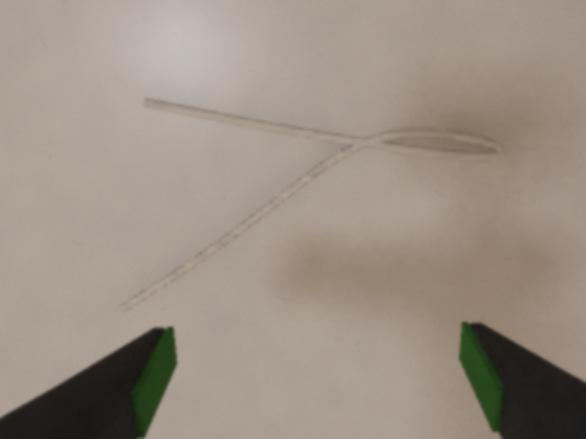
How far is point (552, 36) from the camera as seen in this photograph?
0.362 m

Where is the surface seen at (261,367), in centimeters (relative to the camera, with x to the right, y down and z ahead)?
(-2.4, 11.7, 42.4)

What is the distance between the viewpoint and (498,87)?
1.217ft

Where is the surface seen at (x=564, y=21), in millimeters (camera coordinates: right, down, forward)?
(191, -139, 360)

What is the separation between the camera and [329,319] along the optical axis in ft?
1.362

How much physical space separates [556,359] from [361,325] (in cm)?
16.9

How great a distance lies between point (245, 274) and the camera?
0.403 meters

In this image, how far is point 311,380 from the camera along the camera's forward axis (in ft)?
1.407

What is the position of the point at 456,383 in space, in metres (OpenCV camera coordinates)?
(0.136, 0.136, 0.434)

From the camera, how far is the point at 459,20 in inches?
14.10

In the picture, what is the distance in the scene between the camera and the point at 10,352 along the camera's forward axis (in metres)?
0.415

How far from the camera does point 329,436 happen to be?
0.443 metres

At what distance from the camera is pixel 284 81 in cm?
36.7
